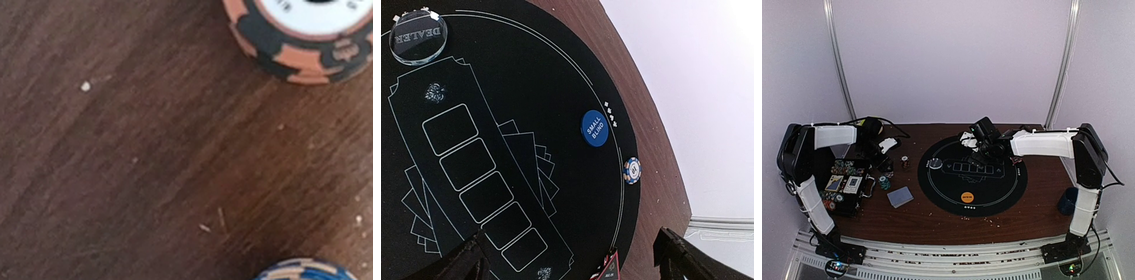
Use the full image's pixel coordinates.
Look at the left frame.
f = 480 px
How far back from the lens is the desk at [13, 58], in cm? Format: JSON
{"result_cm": 15.4}
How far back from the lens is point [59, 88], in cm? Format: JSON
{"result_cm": 15.0}
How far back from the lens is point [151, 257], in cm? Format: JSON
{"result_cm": 14.7}
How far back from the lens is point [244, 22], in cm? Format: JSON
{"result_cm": 9.3}
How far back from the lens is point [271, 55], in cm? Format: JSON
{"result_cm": 9.2}
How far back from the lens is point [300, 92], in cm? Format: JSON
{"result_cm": 13.0}
